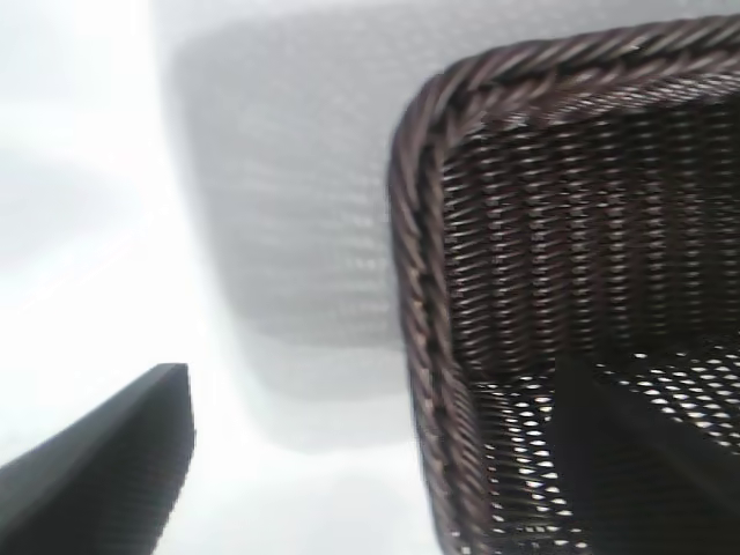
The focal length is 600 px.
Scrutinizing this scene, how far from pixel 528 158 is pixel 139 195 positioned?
18.6cm

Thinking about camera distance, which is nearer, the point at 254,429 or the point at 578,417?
the point at 578,417

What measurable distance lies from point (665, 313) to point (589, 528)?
0.804ft

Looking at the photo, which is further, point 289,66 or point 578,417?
point 289,66

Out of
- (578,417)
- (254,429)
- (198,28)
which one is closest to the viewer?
(578,417)

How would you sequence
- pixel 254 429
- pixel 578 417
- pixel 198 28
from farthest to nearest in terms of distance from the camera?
1. pixel 254 429
2. pixel 198 28
3. pixel 578 417

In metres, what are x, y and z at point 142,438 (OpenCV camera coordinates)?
(-0.038, 0.029, 0.098)

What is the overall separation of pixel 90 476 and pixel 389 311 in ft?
0.762

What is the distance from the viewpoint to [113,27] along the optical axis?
0.259 meters

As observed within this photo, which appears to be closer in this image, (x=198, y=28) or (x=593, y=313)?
(x=198, y=28)

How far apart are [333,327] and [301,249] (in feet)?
0.144

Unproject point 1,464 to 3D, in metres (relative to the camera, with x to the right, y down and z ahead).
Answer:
(-0.176, 0.094, 0.282)

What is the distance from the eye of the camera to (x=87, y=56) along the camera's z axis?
25.9 centimetres

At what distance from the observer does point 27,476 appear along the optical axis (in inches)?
3.06

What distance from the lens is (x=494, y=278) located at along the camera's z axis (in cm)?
30.2

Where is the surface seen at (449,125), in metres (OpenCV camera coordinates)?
(0.025, -0.047, 0.205)

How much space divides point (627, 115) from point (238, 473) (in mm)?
267

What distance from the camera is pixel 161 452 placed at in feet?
0.347

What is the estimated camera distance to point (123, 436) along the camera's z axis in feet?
0.299

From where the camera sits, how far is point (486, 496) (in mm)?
246

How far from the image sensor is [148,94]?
26.7cm

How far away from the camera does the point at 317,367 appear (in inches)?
12.06

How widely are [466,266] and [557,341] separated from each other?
0.067 m
